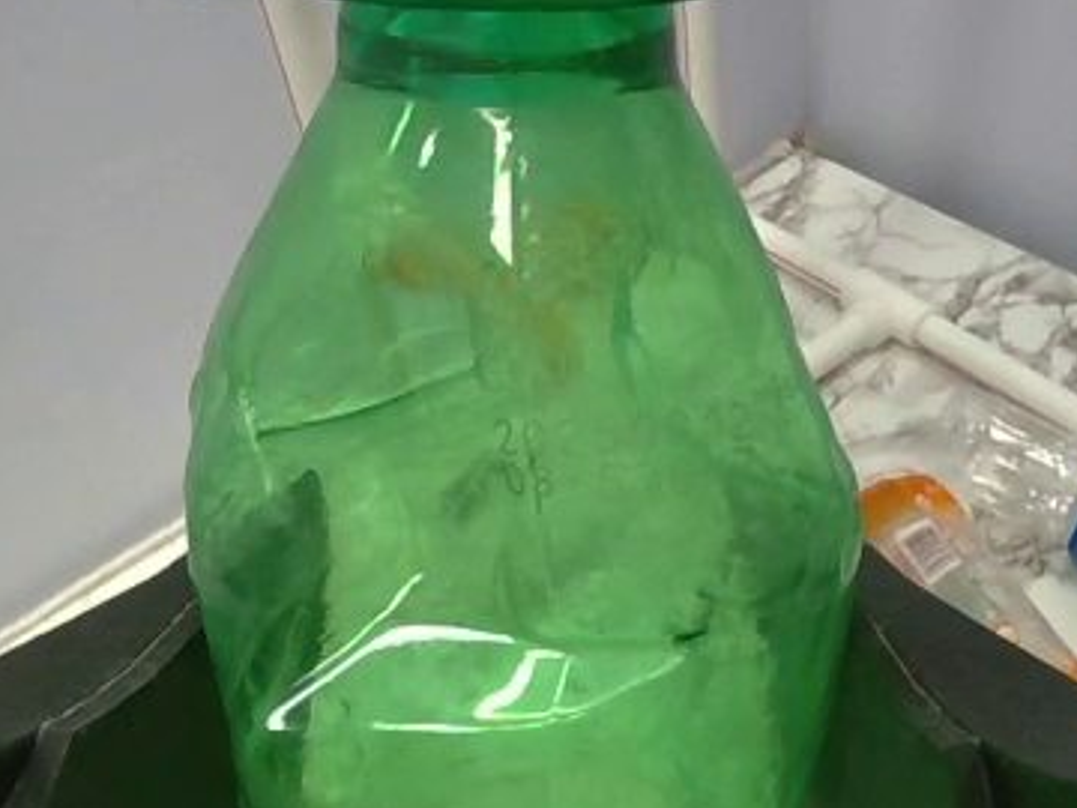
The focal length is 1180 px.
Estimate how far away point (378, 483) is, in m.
0.08
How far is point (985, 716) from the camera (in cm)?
7.7
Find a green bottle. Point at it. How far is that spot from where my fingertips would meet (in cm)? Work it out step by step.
Where the fingertips would meet: at (546, 510), depth ≈ 14.9 cm
Green bottle: at (519, 483), depth ≈ 8.2 cm
Ahead = object depth - fingertip depth = 8.2 - 14.9 = -6.7 cm
Right of the fingertips ≈ 0.1 cm
Down from the fingertips ≈ -1.0 cm
Straight-line distance = sqrt(ahead^2 + right^2 + down^2) = sqrt((-6.7)^2 + 0.1^2 + (-1.0)^2) = 6.8 cm
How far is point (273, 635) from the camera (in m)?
0.09
